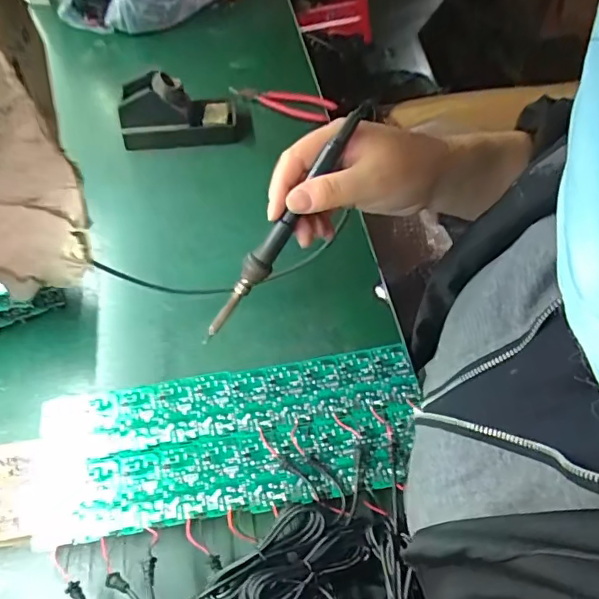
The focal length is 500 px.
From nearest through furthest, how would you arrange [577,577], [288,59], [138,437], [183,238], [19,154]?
[19,154]
[577,577]
[138,437]
[183,238]
[288,59]

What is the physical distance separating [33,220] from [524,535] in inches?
8.44

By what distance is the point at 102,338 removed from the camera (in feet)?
1.63

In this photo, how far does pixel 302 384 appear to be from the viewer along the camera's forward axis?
446 millimetres

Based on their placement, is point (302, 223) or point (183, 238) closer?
point (302, 223)

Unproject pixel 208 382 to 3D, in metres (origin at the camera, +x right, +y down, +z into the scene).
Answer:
(-0.084, 0.076, 0.444)

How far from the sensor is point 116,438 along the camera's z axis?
407mm

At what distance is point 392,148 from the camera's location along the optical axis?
1.217 ft

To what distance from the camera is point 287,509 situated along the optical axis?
37.2 cm

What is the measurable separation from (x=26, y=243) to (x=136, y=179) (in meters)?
0.60

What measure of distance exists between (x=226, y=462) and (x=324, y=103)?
56.8cm

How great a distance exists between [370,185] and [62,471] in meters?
0.33

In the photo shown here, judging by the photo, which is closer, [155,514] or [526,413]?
[526,413]

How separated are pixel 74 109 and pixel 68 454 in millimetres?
683

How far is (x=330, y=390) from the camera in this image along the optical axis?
0.44 metres

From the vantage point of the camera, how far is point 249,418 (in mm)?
421

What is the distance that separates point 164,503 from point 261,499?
0.252 ft

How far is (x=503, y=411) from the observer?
282 millimetres

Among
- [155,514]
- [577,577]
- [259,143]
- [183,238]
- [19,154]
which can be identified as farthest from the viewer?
[259,143]

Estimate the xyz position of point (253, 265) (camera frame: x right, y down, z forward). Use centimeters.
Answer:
(-3.6, -2.5, 38.6)

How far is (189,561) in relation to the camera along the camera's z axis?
1.226ft

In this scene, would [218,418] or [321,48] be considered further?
[321,48]

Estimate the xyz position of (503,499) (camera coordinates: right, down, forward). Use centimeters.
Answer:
(10.4, 10.3, 25.0)
